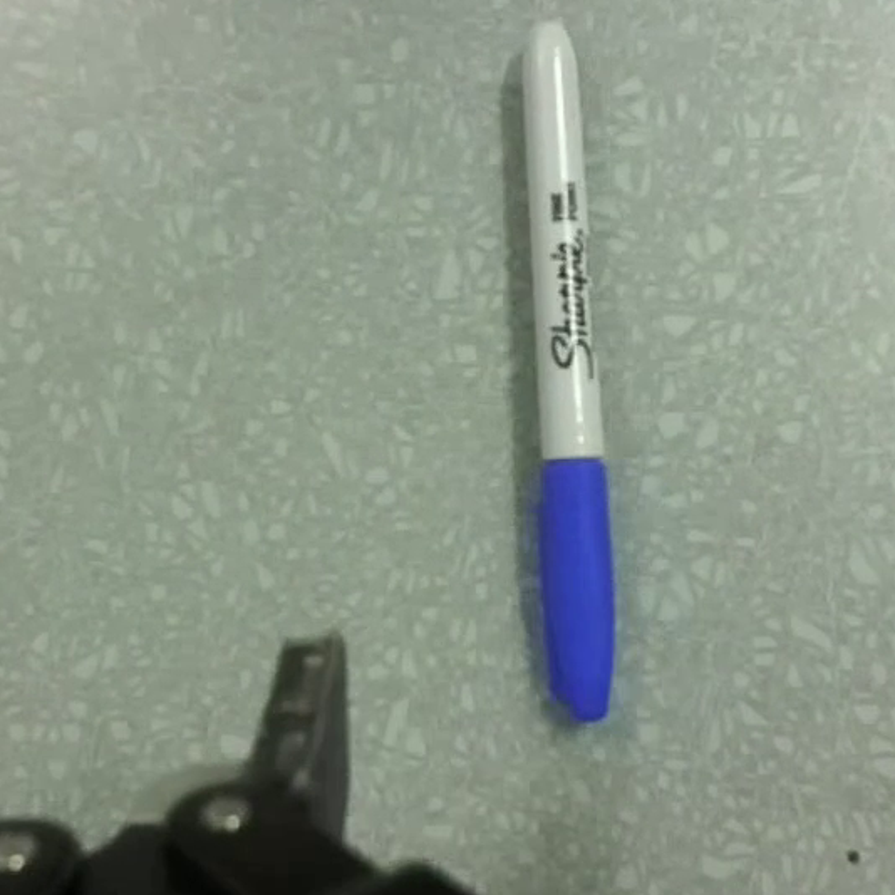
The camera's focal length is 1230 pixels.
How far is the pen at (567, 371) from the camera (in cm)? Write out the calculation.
Actual size ≈ 14.2 cm
Opposite edges: (554, 22), (581, 723)
Apparent size = √((581 − 554)² + (723 − 22)²) = 702 px
Depth = focal length × actual size / apparent size = 1230 × 14.2 / 702 = 24.9 cm
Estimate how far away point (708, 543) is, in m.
0.252
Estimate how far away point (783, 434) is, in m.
0.249
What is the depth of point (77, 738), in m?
0.270
